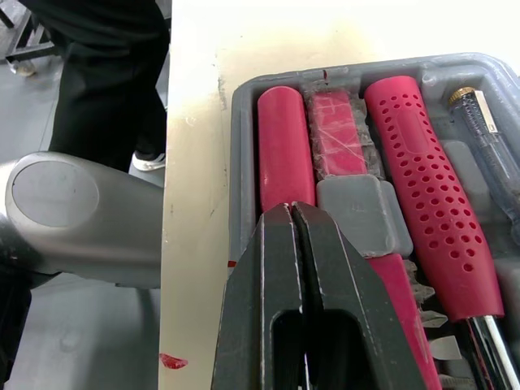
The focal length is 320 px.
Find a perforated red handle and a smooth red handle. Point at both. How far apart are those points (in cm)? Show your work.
Perforated red handle: pixel (414, 162), depth ≈ 11.4 cm
Smooth red handle: pixel (285, 138), depth ≈ 12.4 cm
Offset in the image plane ≈ 4.7 cm
Depth offset = 12.4 − 11.4 = 1.0 cm
Distance = √(offset in the image plane² + depth offset²) = √(4.7² + 1.0²) = 4.8 cm
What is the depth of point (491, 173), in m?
0.116
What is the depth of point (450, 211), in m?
0.103
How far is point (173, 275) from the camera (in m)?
0.122
